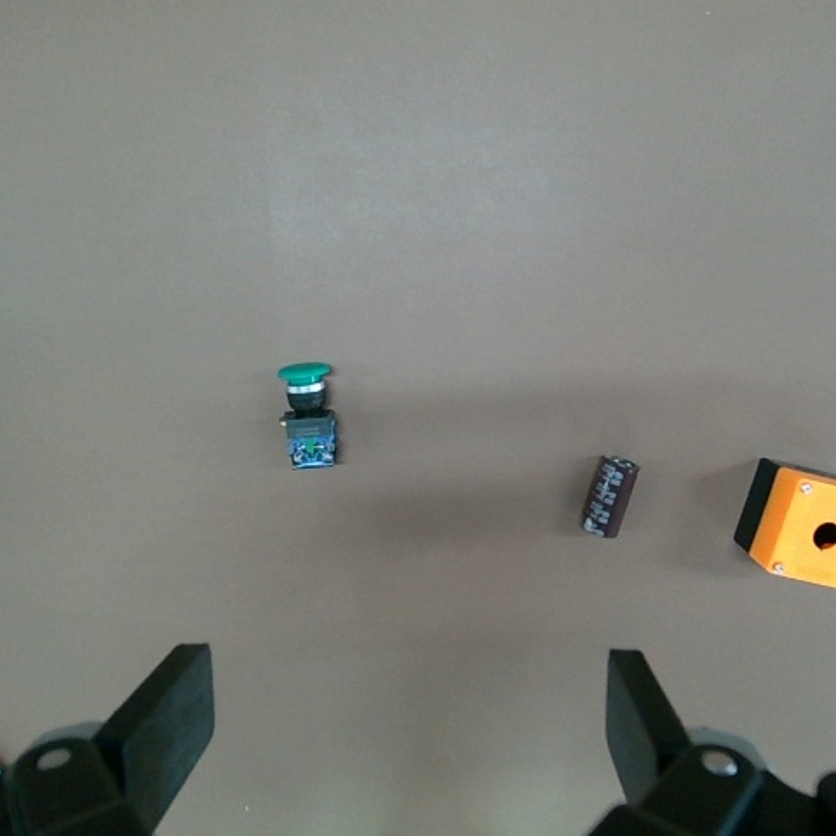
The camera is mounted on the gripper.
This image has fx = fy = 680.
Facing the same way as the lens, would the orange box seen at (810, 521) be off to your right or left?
right
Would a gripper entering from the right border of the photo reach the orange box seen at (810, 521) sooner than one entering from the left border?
yes
